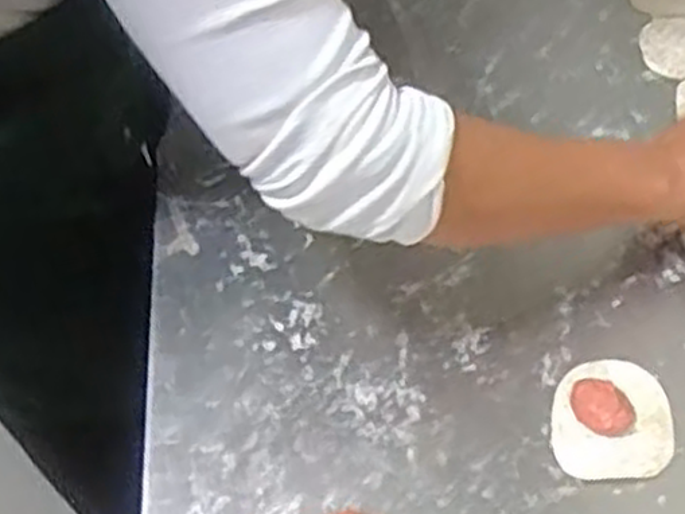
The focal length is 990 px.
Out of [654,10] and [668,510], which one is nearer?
[668,510]

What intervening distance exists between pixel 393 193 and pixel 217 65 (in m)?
0.111

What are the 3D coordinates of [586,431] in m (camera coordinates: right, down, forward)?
(0.148, 0.106, 0.596)

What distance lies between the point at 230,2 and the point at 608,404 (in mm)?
324

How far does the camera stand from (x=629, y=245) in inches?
26.87

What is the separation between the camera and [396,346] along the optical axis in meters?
0.648

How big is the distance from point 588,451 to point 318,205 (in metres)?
0.227

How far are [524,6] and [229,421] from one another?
46.2 centimetres

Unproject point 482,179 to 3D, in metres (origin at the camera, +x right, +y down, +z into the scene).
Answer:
(0.077, -0.043, 0.540)

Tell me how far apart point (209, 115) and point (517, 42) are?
411mm

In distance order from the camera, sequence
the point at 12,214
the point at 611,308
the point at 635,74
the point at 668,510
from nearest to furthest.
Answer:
the point at 668,510 → the point at 611,308 → the point at 12,214 → the point at 635,74

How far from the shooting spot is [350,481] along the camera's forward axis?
59.3 cm

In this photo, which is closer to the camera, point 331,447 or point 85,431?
point 331,447

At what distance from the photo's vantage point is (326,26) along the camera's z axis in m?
0.484

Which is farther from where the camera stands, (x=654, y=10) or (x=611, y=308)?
(x=654, y=10)

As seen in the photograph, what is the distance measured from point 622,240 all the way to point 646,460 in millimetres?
170

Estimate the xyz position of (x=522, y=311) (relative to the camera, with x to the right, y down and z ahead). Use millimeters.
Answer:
(121, 37, 657)

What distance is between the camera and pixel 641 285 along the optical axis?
0.663m

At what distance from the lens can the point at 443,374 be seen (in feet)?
2.075

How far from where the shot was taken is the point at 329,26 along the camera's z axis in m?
0.486

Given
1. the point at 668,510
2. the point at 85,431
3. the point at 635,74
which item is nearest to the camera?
the point at 668,510

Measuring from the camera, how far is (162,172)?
0.788 metres

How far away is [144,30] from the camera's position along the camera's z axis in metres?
0.468
